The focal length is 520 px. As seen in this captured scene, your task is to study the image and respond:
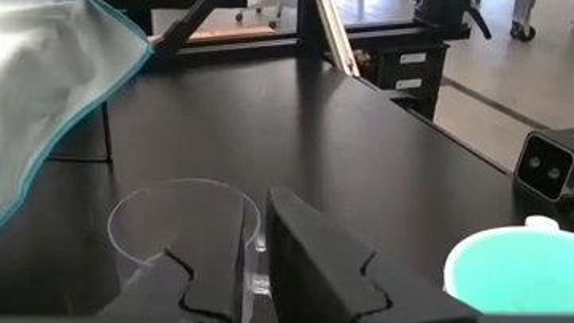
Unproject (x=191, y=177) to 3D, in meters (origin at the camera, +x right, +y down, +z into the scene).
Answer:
(-0.086, 0.014, 0.453)

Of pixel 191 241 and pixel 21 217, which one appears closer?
pixel 191 241

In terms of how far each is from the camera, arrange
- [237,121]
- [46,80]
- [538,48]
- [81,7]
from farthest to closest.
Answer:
1. [538,48]
2. [237,121]
3. [81,7]
4. [46,80]

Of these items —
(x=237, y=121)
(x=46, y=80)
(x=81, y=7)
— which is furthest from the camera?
(x=237, y=121)

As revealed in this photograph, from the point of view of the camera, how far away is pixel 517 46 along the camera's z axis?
417.2cm

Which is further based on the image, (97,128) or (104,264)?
(97,128)

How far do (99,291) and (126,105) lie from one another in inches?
12.35

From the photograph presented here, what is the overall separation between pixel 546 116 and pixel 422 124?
269.7cm

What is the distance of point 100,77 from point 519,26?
4417 millimetres

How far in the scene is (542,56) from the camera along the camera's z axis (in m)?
3.925

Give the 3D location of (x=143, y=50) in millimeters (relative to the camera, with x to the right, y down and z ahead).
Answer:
(-116, -90, 400)

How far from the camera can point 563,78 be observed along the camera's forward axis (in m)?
3.519

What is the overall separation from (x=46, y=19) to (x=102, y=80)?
67mm

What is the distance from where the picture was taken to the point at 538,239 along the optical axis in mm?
238

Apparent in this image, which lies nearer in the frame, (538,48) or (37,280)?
(37,280)

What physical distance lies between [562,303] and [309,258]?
0.203 metres

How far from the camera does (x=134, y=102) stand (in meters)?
0.594

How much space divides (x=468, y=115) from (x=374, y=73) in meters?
2.307

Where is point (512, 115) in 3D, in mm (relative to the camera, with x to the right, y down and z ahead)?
(1220, -261, 3026)

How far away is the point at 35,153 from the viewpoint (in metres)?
0.297

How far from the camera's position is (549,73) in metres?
3.607

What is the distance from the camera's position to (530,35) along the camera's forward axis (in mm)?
4326

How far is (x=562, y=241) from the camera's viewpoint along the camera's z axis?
236mm
